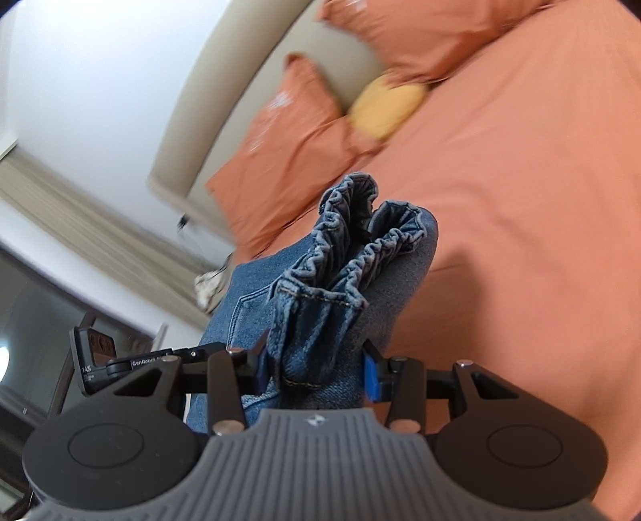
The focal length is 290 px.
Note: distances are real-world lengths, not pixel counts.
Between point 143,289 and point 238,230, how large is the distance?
0.937 m

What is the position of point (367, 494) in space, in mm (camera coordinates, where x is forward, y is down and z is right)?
(38, 37, 9)

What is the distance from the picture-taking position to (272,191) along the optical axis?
85.7 centimetres

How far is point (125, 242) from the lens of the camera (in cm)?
158.3

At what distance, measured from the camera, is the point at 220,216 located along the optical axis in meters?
1.370

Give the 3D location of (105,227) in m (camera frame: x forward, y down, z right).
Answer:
(1.531, -0.277, -1.314)

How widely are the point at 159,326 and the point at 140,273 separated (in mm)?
352

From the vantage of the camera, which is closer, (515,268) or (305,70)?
(515,268)

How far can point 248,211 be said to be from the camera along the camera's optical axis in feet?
3.182

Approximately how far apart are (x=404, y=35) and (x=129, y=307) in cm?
188.9

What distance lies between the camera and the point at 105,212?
61.58 inches

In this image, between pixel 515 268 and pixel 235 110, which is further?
pixel 235 110

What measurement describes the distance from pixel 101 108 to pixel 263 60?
3.040ft

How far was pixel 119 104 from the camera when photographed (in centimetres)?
102.3

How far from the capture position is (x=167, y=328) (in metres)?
1.670

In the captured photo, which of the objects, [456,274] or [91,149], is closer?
[456,274]

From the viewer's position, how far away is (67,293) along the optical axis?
1403 millimetres

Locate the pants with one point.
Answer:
[347, 265]
